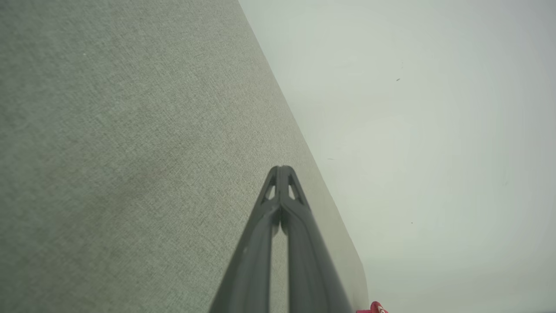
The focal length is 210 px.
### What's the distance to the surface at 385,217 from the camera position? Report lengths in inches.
about 31.0 in

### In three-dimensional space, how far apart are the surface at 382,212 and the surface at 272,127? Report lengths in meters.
about 0.688 m

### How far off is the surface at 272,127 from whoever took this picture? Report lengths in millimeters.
about 285 mm

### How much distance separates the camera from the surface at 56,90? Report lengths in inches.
about 3.9 in

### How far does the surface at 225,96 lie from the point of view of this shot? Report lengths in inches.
about 8.4 in

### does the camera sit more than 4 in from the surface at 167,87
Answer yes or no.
yes

